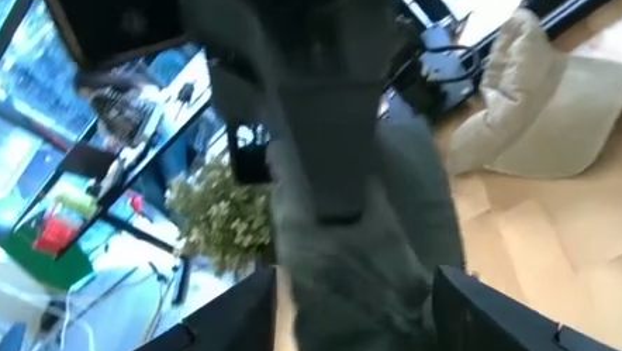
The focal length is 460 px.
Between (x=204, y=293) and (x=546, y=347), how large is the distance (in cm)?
285.4

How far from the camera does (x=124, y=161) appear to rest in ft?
8.504

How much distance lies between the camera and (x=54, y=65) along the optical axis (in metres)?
3.366

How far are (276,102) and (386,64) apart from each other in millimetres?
31

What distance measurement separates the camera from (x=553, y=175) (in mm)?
467

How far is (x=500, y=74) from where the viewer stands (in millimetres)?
543

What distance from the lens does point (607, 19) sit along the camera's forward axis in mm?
541

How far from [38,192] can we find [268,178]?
4.129 m

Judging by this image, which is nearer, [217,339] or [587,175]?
[217,339]

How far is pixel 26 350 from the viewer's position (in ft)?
13.069

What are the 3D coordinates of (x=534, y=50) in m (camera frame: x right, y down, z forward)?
(0.244, -0.136, 0.502)

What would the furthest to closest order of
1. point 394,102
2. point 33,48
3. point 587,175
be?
point 33,48
point 394,102
point 587,175

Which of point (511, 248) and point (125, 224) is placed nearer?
point (511, 248)

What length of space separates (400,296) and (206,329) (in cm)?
5.8

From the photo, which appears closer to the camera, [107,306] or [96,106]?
[96,106]

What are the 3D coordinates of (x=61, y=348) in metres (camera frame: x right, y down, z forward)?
(-2.319, 1.606, 4.128)

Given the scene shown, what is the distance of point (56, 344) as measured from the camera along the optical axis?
4.121m

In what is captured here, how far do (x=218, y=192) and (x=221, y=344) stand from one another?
0.555 metres

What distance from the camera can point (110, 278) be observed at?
12.951 feet

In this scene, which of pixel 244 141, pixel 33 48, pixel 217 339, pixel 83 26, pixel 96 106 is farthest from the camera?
pixel 33 48

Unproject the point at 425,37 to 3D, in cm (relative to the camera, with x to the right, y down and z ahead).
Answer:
(17.9, -21.4, 72.3)

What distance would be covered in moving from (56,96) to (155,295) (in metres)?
1.660

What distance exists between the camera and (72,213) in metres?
2.368
